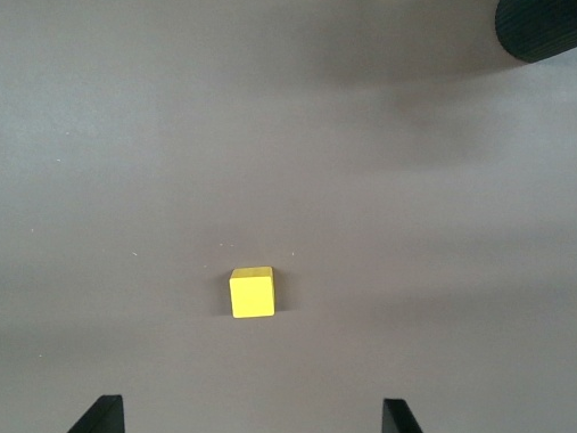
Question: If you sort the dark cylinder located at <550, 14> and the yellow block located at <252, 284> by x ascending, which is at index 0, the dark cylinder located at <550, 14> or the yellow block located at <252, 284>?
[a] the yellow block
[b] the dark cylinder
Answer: a

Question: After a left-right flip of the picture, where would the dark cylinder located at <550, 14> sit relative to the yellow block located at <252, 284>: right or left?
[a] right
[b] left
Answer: b

